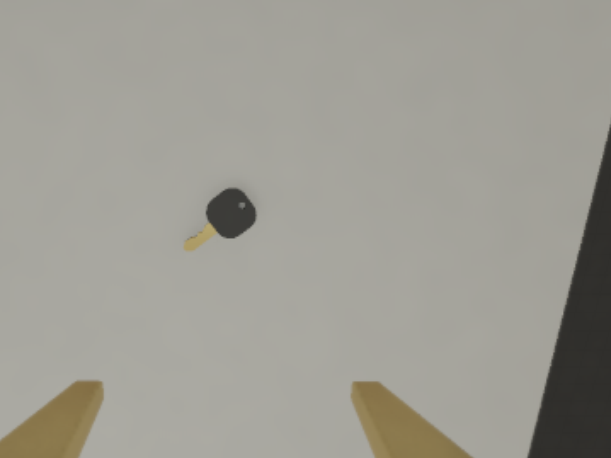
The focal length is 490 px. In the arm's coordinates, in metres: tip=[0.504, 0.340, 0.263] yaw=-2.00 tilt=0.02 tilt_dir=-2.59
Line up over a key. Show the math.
Key: at (225, 218)
Going straight down, the gripper lands at: (224, 239)
Gap right in the picture ≈ 0.000 m
Gap up in the picture ≈ 0.013 m
Picture right, in the arm's axes = (cos(yaw), sin(yaw)) = (cos(-2.00), sin(-2.00)) = (-0.416, -0.909)
Picture up, in the arm's axes = (-sin(yaw), cos(yaw)) = (0.909, -0.416)
Move = gap right × picture right + gap up × picture up = 0.000 × (-0.416, -0.909) + 0.013 × (0.909, -0.416) = (0.012, -0.005) m
Target = tip + move = (0.504, 0.340) + (0.012, -0.005) = (0.516, 0.335) m
Distance to move = √(0.012² + (-0.005)²) = 0.013 m
Already lined up (within 0.02 m)? 0.013 < 0.02, so yes
